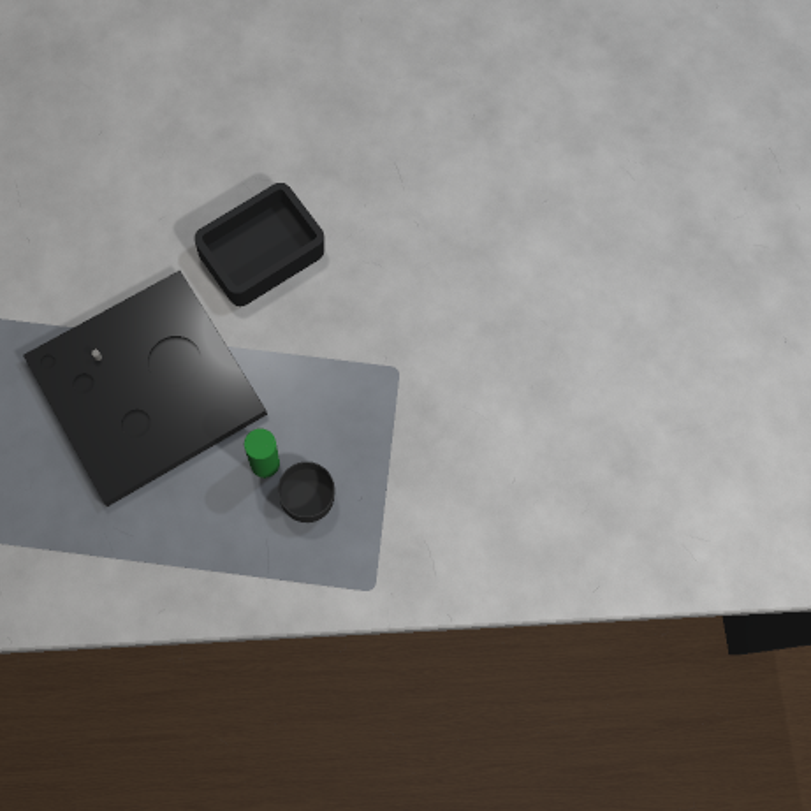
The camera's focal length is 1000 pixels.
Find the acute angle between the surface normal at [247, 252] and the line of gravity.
Approximately 0°.
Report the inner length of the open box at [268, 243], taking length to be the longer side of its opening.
Approximately 0.09 m.
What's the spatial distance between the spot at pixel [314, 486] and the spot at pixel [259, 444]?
Approximately 0.08 m.
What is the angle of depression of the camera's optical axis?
Approximately 72°.
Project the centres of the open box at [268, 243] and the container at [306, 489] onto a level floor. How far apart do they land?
Approximately 0.24 m.
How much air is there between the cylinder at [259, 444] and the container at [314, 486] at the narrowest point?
Approximately 0.01 m.
